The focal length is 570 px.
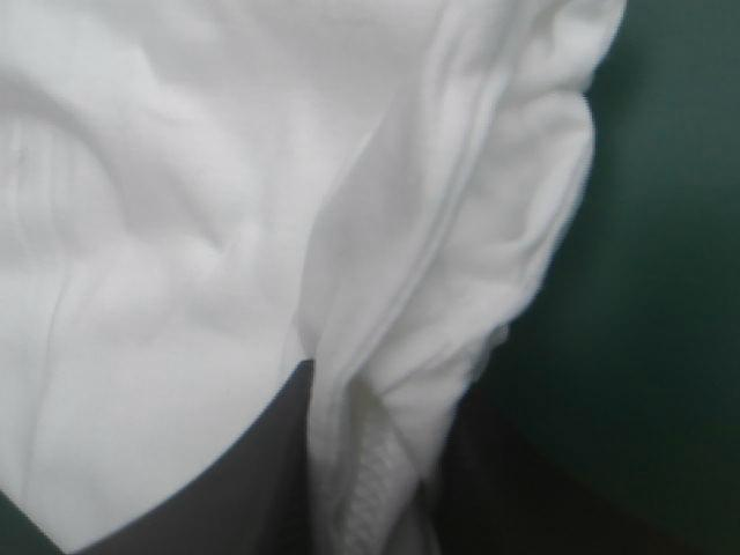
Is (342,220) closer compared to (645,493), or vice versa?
(645,493)

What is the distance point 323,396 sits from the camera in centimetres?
10.2

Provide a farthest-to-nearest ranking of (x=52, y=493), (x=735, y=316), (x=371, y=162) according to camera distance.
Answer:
(x=52, y=493), (x=371, y=162), (x=735, y=316)

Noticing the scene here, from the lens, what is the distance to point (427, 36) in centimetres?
12.5

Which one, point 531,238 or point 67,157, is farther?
point 67,157

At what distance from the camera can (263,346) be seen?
0.154 m

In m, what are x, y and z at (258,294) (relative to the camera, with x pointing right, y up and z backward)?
(-0.030, -0.012, -0.156)

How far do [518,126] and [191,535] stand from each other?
0.095 m

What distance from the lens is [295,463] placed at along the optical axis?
3.19 inches

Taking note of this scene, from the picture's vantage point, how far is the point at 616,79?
0.358 feet

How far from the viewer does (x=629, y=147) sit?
0.355 ft

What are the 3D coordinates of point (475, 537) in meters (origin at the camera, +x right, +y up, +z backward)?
(0.014, -0.036, -0.073)

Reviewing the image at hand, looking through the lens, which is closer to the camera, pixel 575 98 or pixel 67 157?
pixel 575 98

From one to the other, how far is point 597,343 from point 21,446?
177 mm

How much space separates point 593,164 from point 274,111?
86mm

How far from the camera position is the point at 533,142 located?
119 mm

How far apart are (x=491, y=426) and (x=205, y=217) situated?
0.350 ft

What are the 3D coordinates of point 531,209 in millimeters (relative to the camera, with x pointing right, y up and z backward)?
(34, 8, -118)

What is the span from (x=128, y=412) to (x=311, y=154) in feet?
0.310

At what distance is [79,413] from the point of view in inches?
7.09

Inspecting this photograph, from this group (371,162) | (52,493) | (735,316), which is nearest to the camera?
(735,316)

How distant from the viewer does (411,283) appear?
0.119m

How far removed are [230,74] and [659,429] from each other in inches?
5.37
